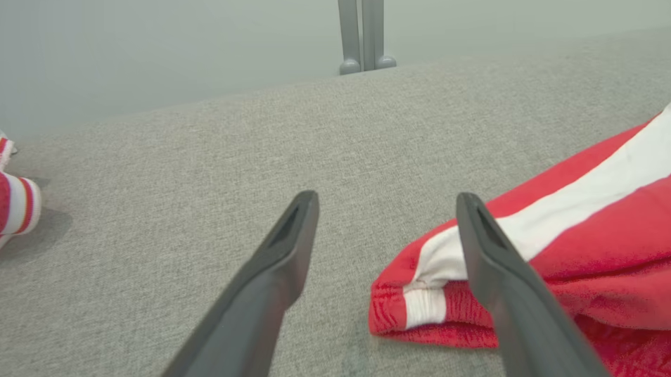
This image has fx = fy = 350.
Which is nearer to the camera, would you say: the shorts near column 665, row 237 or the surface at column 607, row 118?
The shorts near column 665, row 237.
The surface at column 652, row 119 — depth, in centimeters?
22.8 cm.
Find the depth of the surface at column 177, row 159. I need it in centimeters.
26.5 cm.
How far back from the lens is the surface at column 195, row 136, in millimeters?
289 mm.
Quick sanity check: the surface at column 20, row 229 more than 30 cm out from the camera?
No.
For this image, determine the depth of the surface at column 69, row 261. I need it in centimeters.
20.9 cm.
